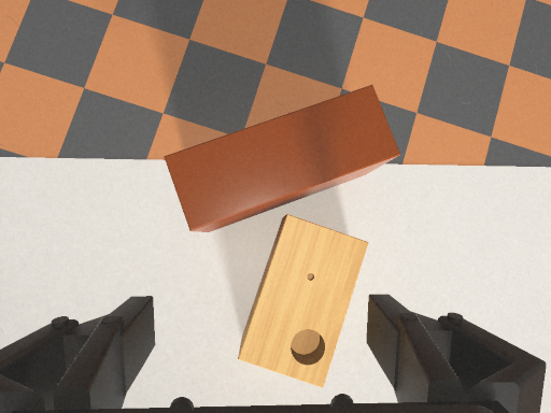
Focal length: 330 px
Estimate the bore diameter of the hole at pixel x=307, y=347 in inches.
0.7

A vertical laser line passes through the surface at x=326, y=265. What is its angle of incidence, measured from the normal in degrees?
0

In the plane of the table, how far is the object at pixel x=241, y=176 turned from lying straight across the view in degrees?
20

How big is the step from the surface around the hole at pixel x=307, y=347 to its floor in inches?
0.6

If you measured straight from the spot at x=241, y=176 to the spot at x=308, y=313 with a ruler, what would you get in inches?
3.3

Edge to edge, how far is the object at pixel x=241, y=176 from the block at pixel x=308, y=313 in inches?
0.3

